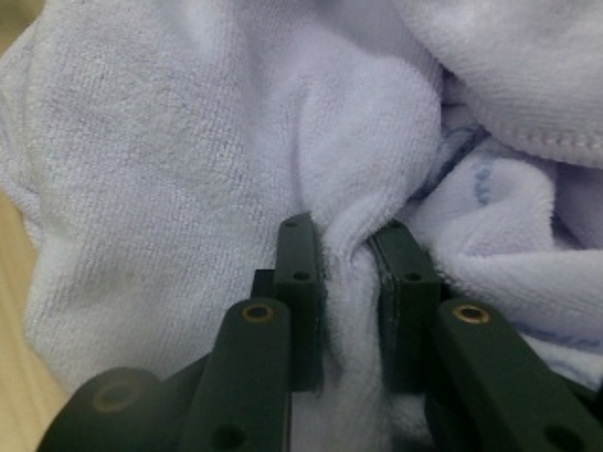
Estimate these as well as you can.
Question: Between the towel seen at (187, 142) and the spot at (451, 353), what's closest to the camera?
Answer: The spot at (451, 353).

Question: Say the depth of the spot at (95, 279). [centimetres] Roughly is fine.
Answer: About 9 cm.

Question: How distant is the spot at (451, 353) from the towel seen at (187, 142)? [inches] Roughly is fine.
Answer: About 3 in.

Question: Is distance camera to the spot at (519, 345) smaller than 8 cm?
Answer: Yep.

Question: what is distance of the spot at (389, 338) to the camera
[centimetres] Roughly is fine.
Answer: About 8 cm.

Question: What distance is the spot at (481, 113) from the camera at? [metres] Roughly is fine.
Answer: About 0.10 m.

